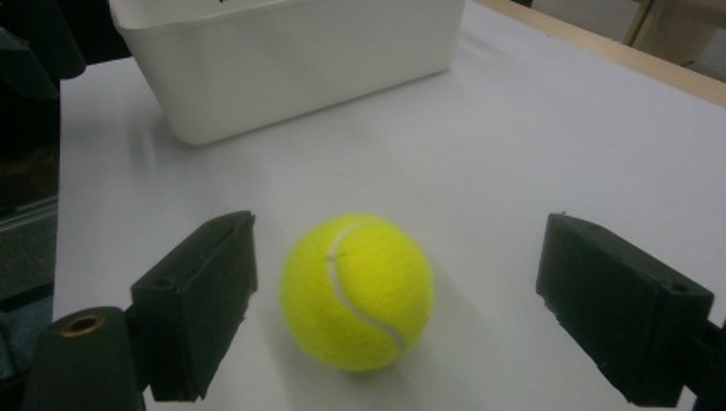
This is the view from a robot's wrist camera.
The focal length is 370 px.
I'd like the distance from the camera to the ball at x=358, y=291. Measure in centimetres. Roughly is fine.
Approx. 13 centimetres.
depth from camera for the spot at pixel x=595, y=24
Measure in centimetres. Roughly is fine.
Approx. 210 centimetres.
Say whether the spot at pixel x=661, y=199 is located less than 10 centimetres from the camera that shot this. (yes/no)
No.
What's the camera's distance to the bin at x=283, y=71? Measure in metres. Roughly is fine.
Approx. 0.28 metres.
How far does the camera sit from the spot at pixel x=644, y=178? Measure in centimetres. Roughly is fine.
Approx. 26 centimetres.
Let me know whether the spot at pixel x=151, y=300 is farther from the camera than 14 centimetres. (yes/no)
No.
